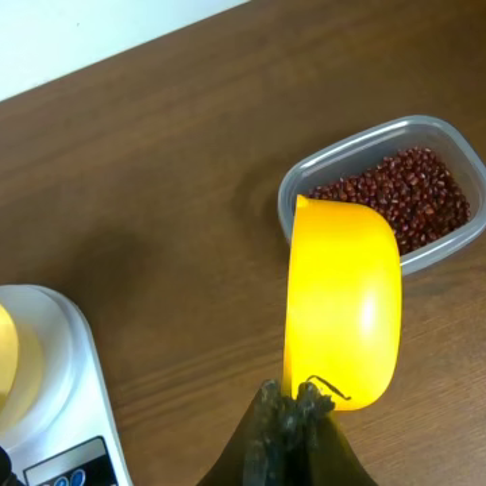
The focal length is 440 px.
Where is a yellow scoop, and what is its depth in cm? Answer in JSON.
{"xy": [343, 321], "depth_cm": 9.4}
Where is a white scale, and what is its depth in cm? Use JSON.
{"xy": [61, 443], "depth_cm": 34.7}
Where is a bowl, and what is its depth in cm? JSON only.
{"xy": [353, 155], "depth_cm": 37.1}
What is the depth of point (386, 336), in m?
0.10
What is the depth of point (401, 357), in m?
0.36
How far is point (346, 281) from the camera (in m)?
0.10
